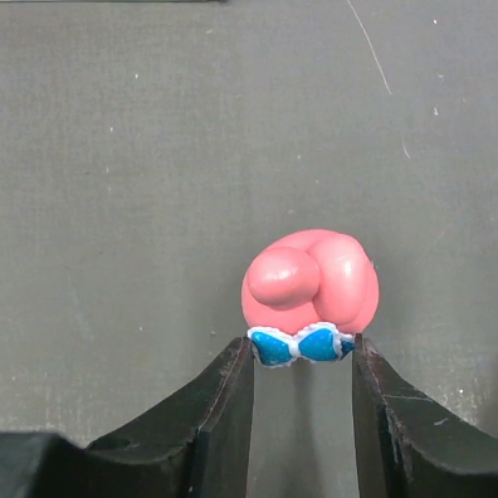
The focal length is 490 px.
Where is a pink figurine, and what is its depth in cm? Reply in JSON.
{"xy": [311, 287], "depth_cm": 13.3}
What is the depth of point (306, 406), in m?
0.184
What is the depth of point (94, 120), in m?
0.210
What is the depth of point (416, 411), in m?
0.089
